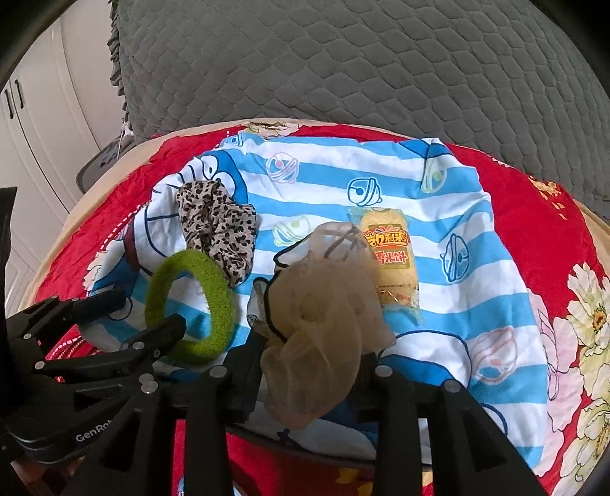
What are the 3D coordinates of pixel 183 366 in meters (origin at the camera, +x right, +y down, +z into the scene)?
(-0.085, 0.073, 0.137)

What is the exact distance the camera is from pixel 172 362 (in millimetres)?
137

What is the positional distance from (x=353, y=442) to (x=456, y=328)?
9.8 centimetres

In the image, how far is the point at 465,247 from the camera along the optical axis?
139mm

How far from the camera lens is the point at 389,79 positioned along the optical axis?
0.966 ft

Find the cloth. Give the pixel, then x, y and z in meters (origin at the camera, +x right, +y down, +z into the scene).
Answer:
[324,179], at (0.019, -0.080, 0.212)

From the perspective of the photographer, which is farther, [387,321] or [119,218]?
[119,218]

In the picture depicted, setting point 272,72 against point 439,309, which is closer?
point 439,309

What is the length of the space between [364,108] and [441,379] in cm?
43.0

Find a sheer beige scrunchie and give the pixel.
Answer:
(316,324)

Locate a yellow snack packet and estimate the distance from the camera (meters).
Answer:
(390, 259), 0.144 meters

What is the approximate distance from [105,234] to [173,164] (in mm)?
156

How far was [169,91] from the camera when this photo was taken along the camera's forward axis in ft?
1.237

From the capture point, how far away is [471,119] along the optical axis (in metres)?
0.288

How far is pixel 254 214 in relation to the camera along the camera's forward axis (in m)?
0.204

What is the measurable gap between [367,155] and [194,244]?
169 mm

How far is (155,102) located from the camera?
0.400 meters

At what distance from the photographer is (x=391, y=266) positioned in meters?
0.142

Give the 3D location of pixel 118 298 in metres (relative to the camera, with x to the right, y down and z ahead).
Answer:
(-0.152, 0.029, 0.145)

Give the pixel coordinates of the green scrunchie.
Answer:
(190, 305)

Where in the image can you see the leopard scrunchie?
(217, 225)
